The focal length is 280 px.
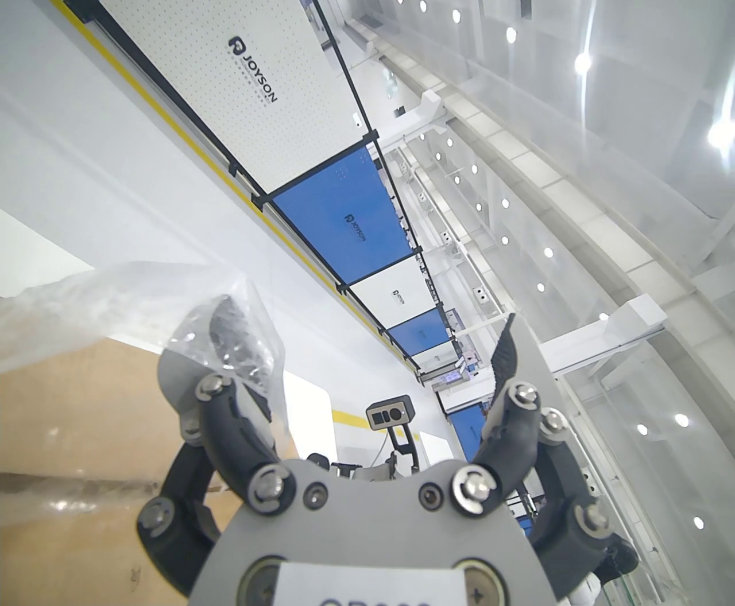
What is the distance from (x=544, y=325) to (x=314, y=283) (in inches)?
203.95

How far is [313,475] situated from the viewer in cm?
6.2

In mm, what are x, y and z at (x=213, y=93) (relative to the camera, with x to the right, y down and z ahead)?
(-1028, -1355, 1679)

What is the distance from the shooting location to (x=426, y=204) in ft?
22.349

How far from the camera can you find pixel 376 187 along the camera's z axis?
243.8 centimetres

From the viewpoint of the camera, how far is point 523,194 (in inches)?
206.69

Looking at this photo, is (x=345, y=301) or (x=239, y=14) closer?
(x=239, y=14)

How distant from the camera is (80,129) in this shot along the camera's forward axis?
1.051 metres

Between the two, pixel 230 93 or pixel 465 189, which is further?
pixel 465 189

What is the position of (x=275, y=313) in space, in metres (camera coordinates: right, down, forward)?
(-0.684, 0.068, 1.918)

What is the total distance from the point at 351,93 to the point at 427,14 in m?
6.081

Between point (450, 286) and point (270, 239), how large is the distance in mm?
5048

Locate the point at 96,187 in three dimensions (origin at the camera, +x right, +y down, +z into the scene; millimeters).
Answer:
(-1128, -469, 1038)

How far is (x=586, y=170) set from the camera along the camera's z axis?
13.672 feet

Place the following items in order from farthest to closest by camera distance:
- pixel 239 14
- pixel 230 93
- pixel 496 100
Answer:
pixel 496 100 → pixel 230 93 → pixel 239 14

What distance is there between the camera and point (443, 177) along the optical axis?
23.164ft

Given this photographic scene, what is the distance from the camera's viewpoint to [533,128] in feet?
15.631

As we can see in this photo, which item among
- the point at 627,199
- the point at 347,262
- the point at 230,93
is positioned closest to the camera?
the point at 230,93

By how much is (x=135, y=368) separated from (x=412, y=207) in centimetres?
706.8

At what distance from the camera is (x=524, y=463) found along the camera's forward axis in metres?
0.067

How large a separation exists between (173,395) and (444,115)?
7.519 meters

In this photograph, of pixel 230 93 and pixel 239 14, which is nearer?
pixel 239 14

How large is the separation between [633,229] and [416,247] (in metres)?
3.457
